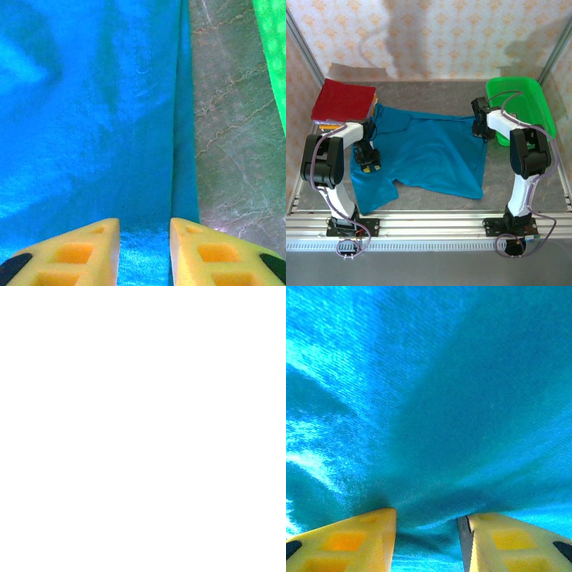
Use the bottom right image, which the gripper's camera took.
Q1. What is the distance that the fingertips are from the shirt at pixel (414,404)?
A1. Approx. 55 millimetres.

